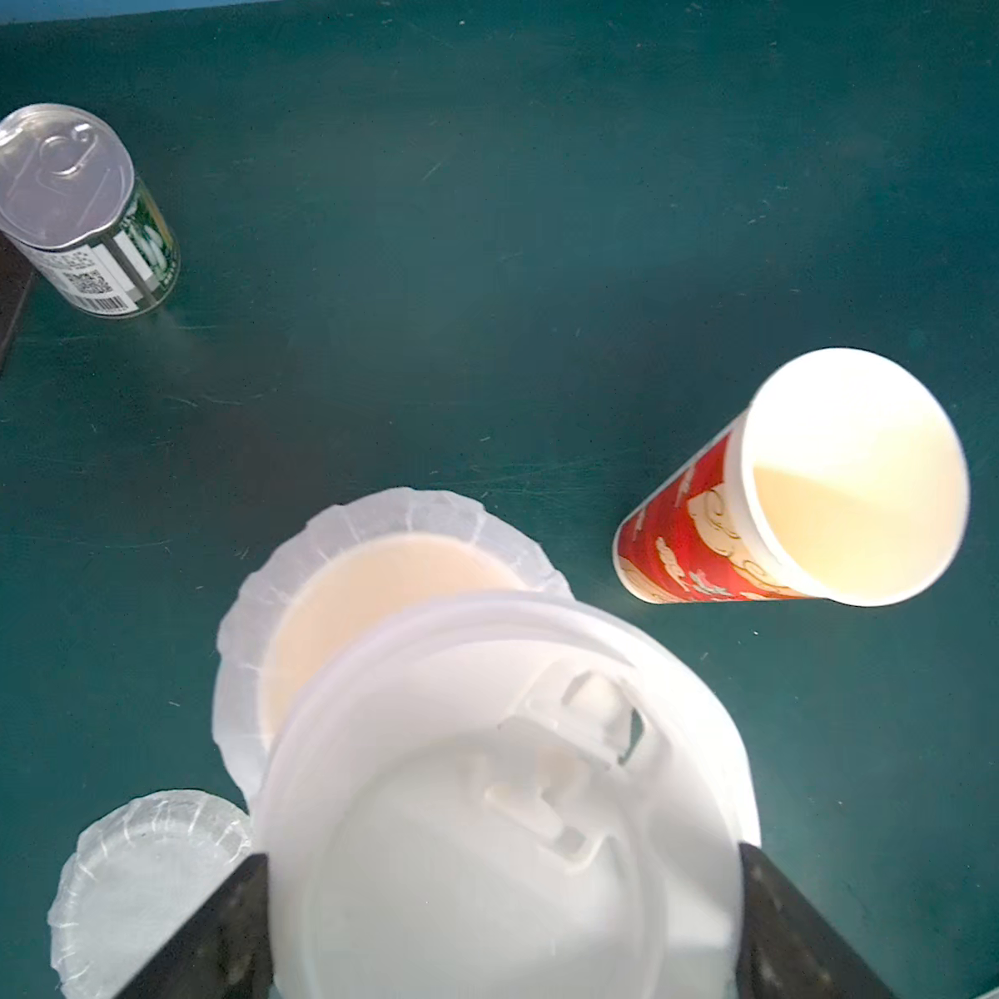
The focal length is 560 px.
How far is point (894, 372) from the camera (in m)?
0.198
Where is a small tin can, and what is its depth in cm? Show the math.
Location: (52, 178)
Opposite edges: (30, 260), (130, 159)
Apparent size = √((130 - 30)² + (260 - 159)²) = 142 px
Physical size ≈ 6.9 cm
Depth = focal length · physical size / apparent size = 560 · 6.9 / 142 = 27.2 cm
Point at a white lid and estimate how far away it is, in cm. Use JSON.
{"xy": [156, 855], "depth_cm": 29.5}
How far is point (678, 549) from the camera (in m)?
0.262
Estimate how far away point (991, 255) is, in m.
0.432
